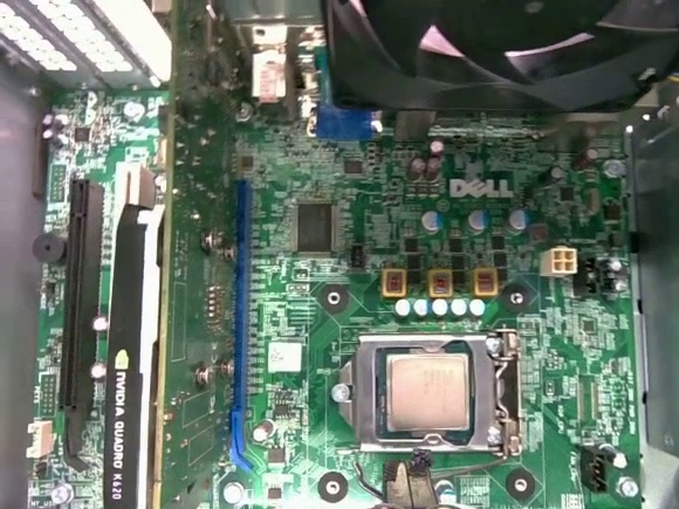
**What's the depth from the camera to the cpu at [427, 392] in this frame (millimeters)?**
182

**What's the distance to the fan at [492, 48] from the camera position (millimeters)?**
115

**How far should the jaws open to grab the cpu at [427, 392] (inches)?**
1.3

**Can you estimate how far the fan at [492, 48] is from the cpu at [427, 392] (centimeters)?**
12.2

